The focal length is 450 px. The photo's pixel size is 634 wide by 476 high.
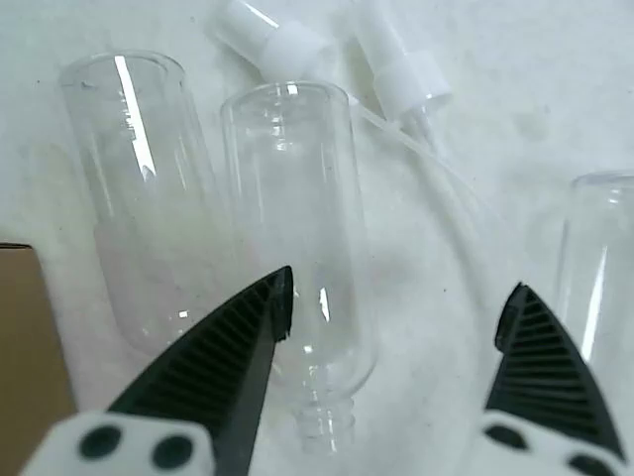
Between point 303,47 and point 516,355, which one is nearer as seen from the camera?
point 516,355

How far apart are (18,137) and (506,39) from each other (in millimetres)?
192

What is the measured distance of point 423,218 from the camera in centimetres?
16.3

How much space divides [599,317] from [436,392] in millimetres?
62

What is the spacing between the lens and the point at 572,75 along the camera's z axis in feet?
0.525

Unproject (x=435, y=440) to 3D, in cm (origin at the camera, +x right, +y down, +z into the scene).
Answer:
(3.9, 7.2, 16.0)

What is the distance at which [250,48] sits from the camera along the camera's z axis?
17.1 centimetres

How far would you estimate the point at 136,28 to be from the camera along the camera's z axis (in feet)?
0.580

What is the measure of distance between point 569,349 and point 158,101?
16.1 centimetres

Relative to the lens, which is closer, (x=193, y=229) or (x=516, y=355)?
(x=516, y=355)

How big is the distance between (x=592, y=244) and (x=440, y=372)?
0.229 feet

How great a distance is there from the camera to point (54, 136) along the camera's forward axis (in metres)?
0.178

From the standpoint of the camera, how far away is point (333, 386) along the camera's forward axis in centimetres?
16.4

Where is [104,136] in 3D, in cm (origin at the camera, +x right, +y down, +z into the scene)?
(-8.7, -4.0, 17.6)

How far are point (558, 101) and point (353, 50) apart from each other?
76mm

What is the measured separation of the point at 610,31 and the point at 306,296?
14.5cm

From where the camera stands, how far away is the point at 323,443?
0.536 feet

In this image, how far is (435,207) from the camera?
0.534 feet

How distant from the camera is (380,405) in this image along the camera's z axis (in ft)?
0.531

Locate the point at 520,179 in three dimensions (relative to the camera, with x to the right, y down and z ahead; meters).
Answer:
(0.069, -0.021, 0.160)
